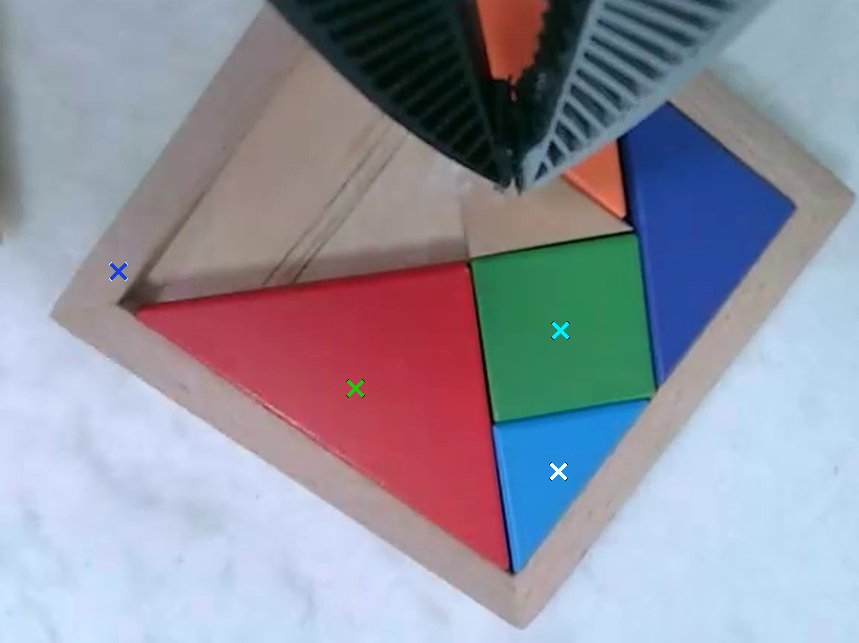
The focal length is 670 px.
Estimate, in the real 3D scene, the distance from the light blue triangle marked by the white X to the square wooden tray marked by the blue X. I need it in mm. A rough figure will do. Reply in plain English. Looks like 100 mm.
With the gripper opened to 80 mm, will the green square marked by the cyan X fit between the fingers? yes
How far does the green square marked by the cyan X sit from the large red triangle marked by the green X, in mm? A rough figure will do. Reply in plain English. The distance is about 45 mm.
